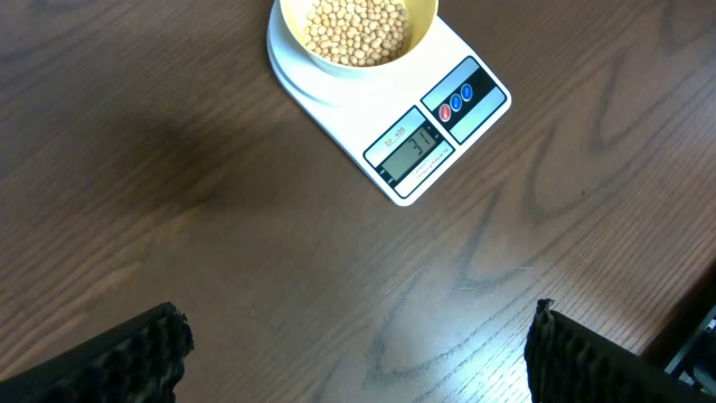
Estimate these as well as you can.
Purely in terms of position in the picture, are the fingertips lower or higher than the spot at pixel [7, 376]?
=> Higher.
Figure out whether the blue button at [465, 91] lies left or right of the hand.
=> Right.
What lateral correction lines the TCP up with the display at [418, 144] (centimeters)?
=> 5 cm to the right.
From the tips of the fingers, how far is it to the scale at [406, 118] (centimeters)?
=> 26 cm.
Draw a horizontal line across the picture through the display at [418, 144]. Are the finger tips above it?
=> No.
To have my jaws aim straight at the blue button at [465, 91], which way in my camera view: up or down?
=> Up.
